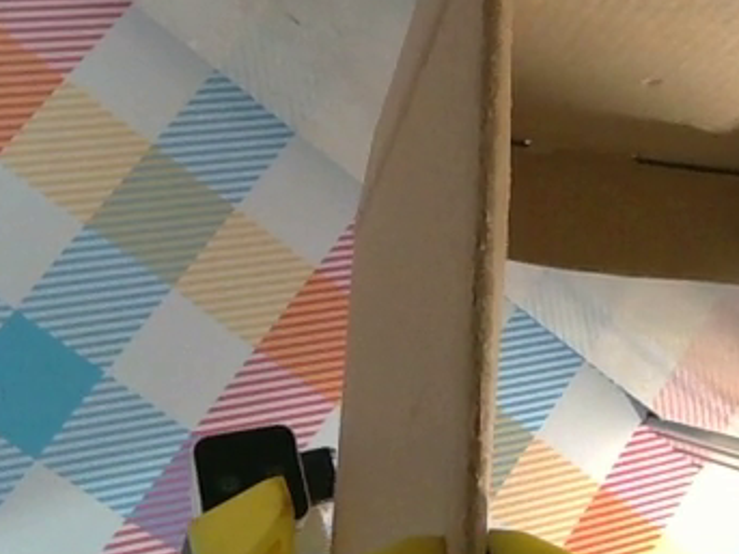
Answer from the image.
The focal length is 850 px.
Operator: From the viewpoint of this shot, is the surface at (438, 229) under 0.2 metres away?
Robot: Yes
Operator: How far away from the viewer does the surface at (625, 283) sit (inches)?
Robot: 20
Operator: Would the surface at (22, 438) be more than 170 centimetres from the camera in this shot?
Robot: No
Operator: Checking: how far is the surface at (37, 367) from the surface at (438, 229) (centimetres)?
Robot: 68
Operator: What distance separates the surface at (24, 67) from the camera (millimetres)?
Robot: 720
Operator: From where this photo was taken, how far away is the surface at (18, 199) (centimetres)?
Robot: 72
